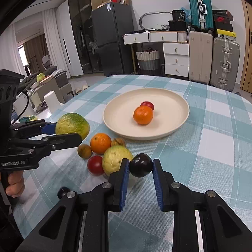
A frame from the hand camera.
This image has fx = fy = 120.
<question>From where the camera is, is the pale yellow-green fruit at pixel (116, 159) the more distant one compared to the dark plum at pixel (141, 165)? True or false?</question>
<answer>True</answer>
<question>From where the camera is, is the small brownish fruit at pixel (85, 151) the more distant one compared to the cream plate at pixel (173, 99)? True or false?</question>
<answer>False</answer>
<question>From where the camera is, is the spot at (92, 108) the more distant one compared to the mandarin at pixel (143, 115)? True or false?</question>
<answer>True</answer>
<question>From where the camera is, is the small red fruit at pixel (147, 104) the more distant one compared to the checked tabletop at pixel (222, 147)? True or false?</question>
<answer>True</answer>
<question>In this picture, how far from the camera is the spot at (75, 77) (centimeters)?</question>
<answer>Roughly 324.5 centimeters</answer>
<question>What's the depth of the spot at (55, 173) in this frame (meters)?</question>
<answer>Roughly 0.215 meters</answer>
